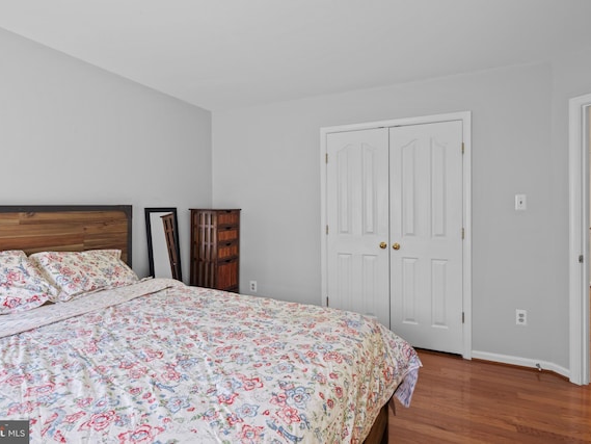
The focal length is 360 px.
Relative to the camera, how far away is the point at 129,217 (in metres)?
3.03

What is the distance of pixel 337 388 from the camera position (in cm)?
125

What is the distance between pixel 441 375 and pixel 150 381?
7.60 feet

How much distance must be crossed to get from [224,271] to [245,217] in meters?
0.67

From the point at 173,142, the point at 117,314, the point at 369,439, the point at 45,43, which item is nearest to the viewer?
the point at 369,439

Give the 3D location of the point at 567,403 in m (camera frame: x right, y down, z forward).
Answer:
(1.75, 1.17, 2.33)

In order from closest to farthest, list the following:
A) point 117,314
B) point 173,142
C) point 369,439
point 369,439 < point 117,314 < point 173,142

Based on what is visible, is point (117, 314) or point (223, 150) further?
point (223, 150)

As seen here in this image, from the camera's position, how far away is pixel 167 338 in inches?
63.0

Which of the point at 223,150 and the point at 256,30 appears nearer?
the point at 256,30

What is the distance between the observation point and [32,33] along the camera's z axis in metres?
2.30

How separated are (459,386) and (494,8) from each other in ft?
7.99

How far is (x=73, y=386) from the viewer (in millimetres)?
1138

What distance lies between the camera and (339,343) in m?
1.55

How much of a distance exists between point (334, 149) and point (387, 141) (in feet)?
1.68

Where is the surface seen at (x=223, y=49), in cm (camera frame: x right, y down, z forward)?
(-51, -122, 253)

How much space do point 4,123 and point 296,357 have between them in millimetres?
2343

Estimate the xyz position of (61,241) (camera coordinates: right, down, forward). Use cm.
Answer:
(-165, 14, 251)

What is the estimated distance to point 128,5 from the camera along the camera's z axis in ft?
6.51

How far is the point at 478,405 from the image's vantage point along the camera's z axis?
91.4 inches

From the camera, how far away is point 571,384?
2592mm

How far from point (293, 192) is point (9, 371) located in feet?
9.22
